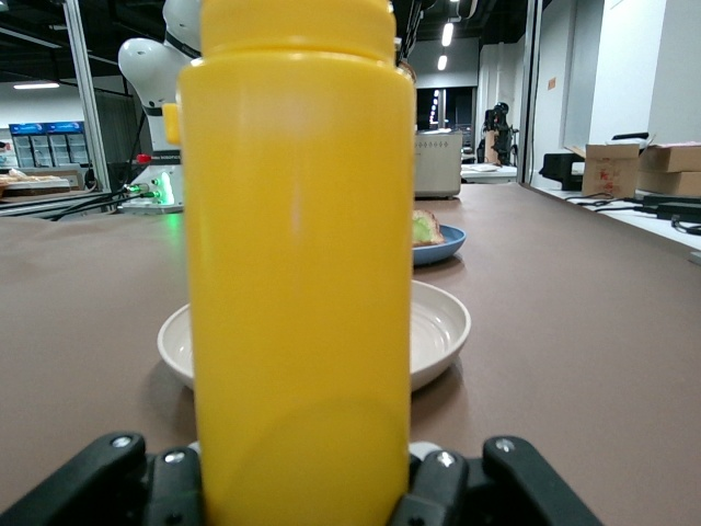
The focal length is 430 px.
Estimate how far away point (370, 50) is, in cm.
7.9
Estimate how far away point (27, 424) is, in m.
0.217
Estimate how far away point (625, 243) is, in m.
0.589
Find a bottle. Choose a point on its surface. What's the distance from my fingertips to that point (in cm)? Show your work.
Where the fingertips would meet: pixel (325, 419), depth ≈ 16.4 cm
Bottle: pixel (298, 263), depth ≈ 7.5 cm
Ahead = object depth − fingertip depth = 7.5 − 16.4 = -8.9 cm
Right of the fingertips ≈ 0.1 cm
Down from the fingertips ≈ -6.0 cm
Distance = √(ahead² + right² + down²) = √((-8.9)² + 0.1² + (-6.0)²) = 10.7 cm
